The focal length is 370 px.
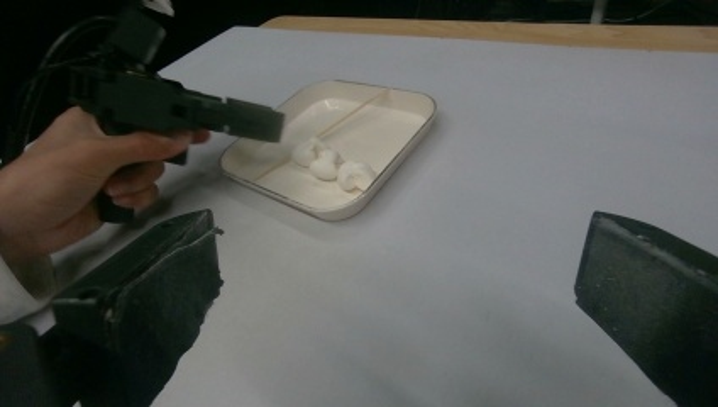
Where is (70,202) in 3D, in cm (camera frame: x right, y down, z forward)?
(-19.3, 0.0, 24.5)

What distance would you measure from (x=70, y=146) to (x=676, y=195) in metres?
0.377

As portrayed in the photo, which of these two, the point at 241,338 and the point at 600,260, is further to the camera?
the point at 241,338

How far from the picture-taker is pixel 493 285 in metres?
0.199

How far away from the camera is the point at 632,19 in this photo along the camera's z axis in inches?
60.31

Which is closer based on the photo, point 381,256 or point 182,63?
point 381,256

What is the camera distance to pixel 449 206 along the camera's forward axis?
0.808 ft

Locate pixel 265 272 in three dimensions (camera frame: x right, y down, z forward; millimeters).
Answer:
(-61, 45, 241)

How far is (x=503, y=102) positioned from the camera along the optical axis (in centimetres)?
31.5

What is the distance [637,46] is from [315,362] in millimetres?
420

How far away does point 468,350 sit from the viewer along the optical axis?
7.04 inches

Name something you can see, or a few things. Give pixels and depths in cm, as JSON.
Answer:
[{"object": "marshmallows", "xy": [327, 161], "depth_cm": 28.6}]

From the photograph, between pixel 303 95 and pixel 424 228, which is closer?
pixel 424 228

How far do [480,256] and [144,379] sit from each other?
18.7 cm

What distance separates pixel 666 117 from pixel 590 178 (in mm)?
86

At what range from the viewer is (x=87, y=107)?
0.810 feet

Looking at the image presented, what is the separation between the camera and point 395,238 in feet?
0.778

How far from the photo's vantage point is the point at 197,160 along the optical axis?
0.358m
